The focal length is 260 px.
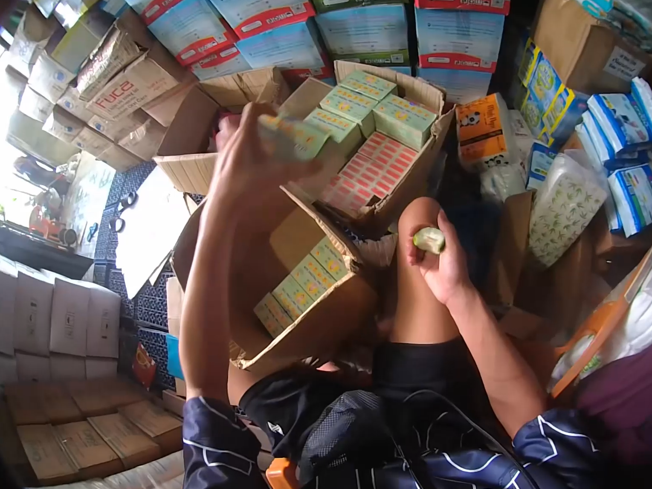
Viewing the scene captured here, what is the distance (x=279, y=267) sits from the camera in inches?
30.88

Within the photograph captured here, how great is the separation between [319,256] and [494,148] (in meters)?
0.68

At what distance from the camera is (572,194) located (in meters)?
0.43

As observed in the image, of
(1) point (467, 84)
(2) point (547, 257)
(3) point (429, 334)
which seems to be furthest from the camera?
(1) point (467, 84)

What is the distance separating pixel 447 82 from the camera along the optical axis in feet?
2.57

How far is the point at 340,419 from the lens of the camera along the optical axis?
34.2 cm

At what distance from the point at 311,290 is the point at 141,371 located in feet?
4.25

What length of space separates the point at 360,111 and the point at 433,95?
0.619ft

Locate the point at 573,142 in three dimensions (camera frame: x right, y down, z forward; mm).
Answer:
(834, -354, 538)

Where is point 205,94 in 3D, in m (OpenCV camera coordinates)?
(-0.539, -0.646, 0.922)

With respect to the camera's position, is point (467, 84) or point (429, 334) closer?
point (429, 334)

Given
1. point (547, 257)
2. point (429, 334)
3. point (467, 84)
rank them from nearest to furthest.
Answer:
point (429, 334)
point (547, 257)
point (467, 84)

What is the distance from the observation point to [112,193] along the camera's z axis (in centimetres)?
166.9

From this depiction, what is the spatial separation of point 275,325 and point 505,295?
23.34 inches

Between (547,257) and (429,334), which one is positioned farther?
(547,257)

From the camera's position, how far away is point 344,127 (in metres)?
0.58

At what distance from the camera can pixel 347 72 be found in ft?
2.06

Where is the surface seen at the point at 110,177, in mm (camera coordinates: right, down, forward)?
(-2301, -692, 2008)

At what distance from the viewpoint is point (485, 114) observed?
0.74 meters

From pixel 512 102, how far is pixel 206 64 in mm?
1389

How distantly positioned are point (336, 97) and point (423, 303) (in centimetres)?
52.6

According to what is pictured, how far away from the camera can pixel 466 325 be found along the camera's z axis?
12.55 inches
